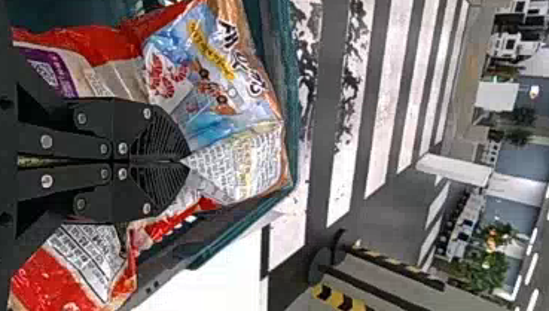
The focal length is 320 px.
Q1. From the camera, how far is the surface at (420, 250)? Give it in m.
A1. 6.50 meters

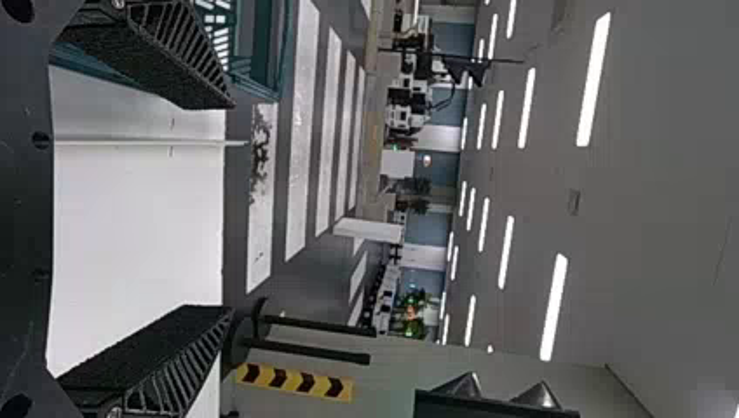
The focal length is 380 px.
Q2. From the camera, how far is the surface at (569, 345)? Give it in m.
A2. 3.61 meters

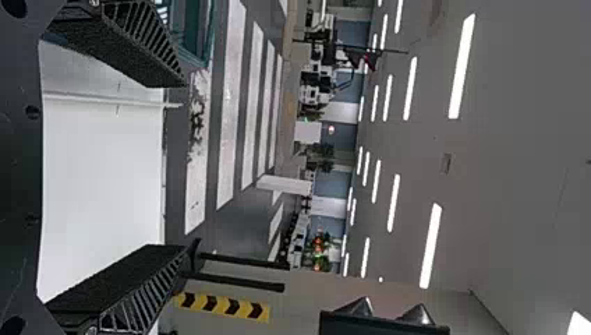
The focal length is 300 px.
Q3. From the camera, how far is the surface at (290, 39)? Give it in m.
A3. 6.16 meters

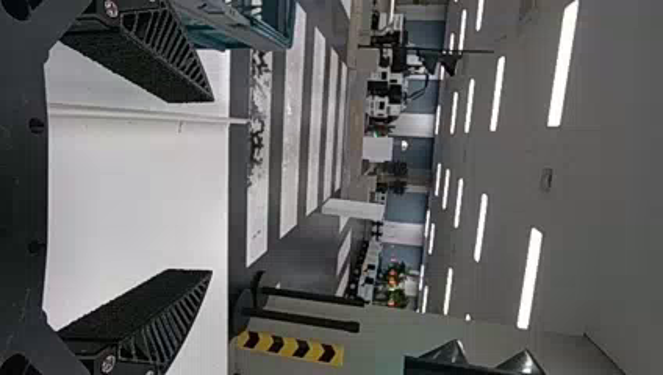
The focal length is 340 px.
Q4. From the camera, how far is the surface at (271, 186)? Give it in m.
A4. 2.94 meters

